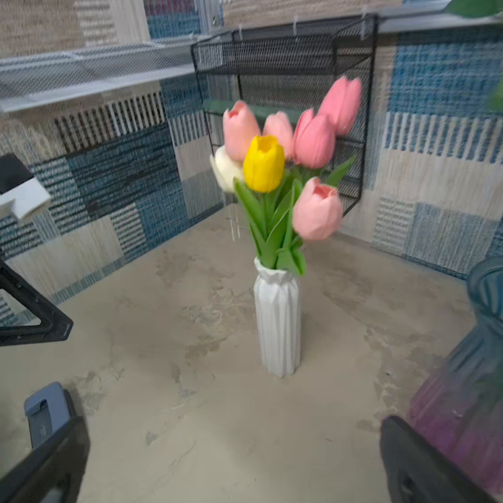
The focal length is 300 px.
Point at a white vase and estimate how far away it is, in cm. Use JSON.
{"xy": [277, 290], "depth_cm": 36.3}
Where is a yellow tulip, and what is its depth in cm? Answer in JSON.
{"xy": [265, 157], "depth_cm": 23.9}
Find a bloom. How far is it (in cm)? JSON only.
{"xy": [316, 131], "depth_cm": 25.3}
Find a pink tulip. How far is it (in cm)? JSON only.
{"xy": [319, 208], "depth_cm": 21.2}
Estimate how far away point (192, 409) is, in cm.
42.8
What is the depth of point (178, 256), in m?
0.72
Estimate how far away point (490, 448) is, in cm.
29.0
